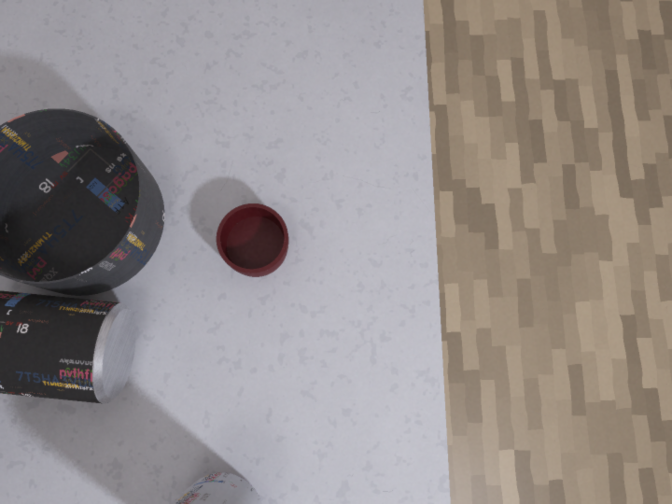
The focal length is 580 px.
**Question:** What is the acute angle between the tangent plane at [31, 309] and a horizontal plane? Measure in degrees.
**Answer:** 40 degrees

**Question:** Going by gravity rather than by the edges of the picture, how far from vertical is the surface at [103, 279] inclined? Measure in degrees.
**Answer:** 1 degree

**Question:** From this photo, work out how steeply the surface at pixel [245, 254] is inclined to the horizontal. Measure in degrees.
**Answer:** 0 degrees

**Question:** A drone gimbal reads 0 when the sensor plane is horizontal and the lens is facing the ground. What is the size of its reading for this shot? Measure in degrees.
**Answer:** 12 degrees

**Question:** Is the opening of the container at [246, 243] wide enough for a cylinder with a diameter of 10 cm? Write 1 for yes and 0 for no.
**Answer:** 0

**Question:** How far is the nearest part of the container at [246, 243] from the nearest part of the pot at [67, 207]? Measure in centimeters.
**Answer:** 5 cm

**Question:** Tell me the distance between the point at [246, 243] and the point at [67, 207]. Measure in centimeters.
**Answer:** 16 cm

